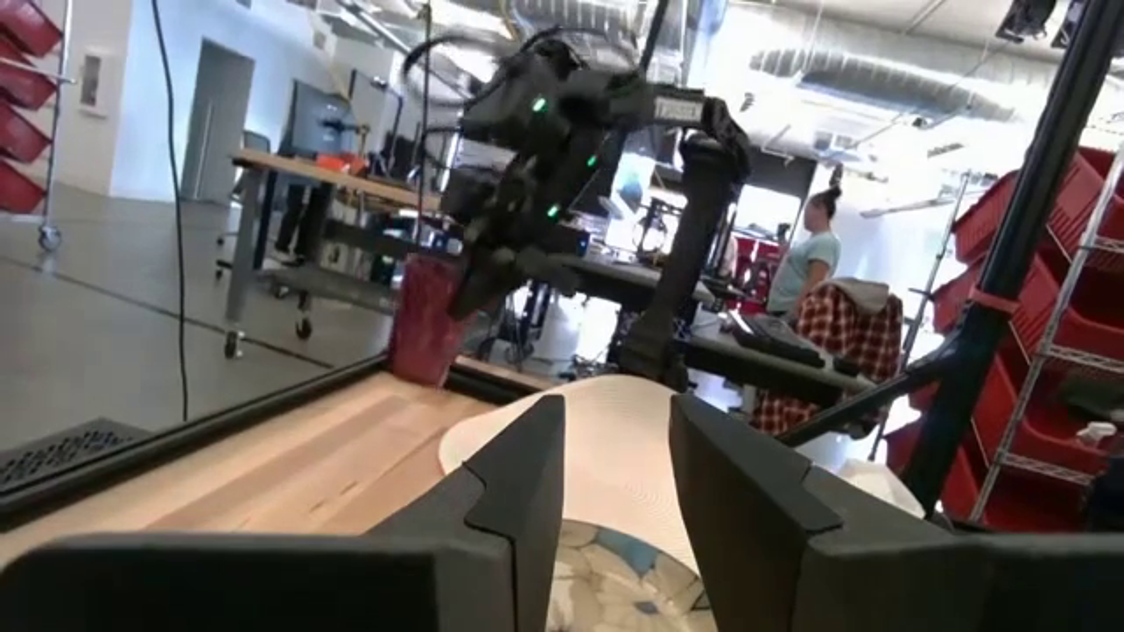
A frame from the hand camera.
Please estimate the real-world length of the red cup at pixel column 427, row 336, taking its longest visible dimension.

0.130m

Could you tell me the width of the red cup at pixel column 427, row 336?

0.071m

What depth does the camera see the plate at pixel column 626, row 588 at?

0.409m

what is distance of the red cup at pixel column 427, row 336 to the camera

0.580m

